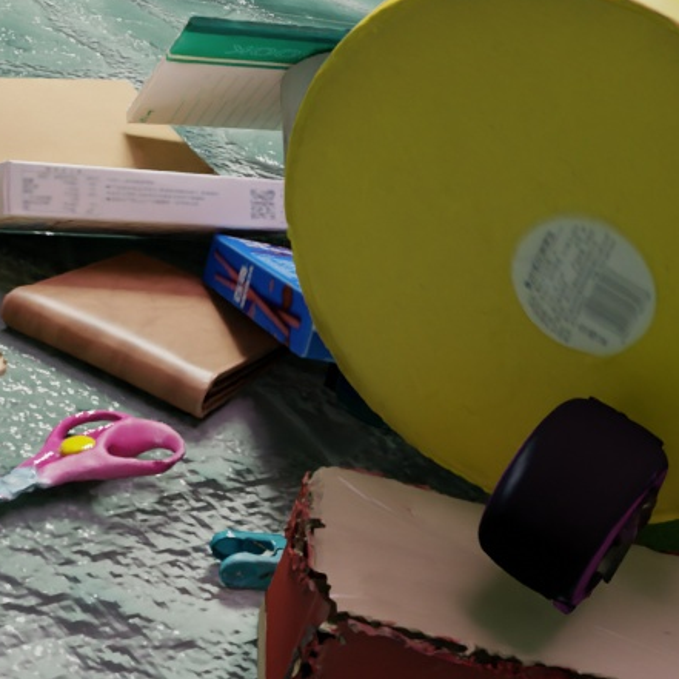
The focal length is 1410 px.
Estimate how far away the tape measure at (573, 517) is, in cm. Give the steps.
Edges: (628, 417), (518, 582)
Actual span ≈ 5.7 cm
Span in the image = √((628 - 518)² + (582 - 417)²) = 198 px
Depth = focal length × actual span / span in the image = 1410 × 5.7 / 198 = 40.6 cm
